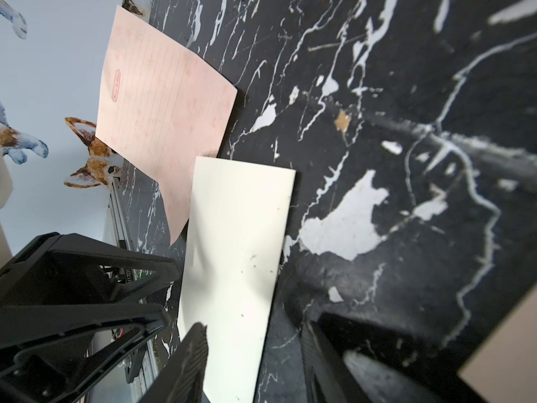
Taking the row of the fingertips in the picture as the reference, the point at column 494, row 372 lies below it.
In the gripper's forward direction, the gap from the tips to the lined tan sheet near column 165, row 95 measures 0.18 m.
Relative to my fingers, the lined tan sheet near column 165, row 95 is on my left.
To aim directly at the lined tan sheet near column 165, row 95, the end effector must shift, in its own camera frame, up.
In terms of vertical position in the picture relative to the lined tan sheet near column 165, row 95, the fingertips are further down.
